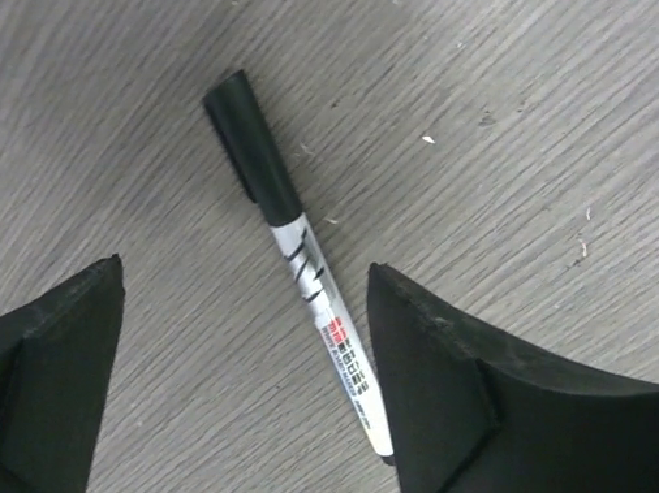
What would a ruler say the black cap at pixel (231, 106) is, lengthwise (centimetres)? Roughly is fine. Spell it out.
Answer: Four centimetres
Is the breadth of the black cap at pixel (231, 106) smaller than 3 centimetres? Answer yes or no.
Answer: Yes
What depth would a depth sensor at the camera report for the black cap at pixel (231, 106) (centimetres)? Roughly is fine. Spell it out.
Answer: Fourteen centimetres
